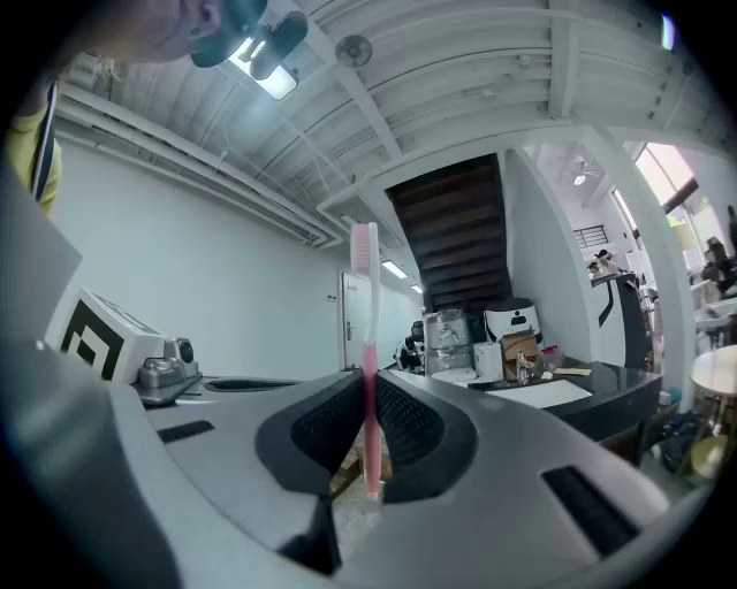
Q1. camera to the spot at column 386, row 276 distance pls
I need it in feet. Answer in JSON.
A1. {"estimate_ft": 15.2}

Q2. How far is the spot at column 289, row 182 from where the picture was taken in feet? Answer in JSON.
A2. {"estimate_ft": 5.8}

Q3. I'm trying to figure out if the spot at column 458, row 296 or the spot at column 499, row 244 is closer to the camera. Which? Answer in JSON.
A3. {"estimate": "spot at column 499, row 244"}

